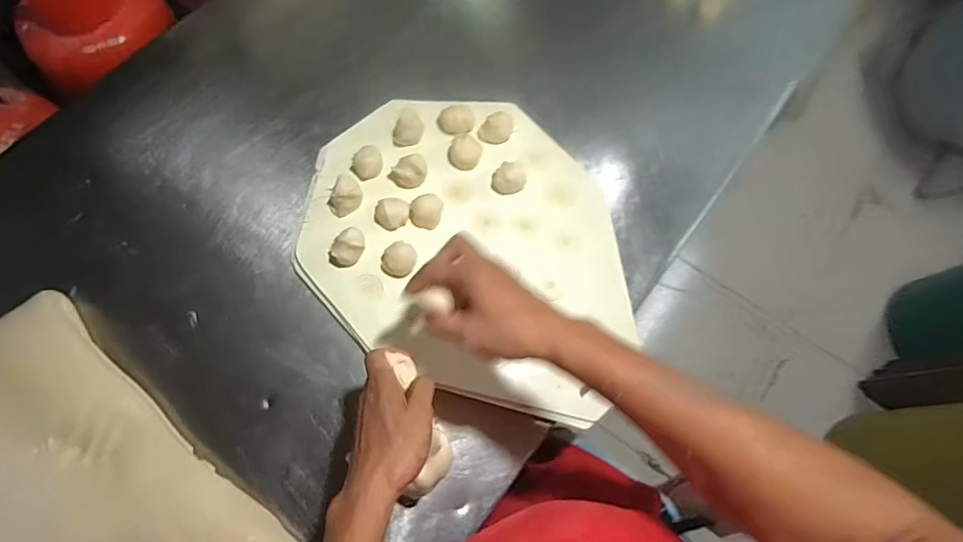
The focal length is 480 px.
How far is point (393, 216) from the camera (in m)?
0.653
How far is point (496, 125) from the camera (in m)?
0.700
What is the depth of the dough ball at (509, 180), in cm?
68.0
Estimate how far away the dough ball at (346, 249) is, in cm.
63.9
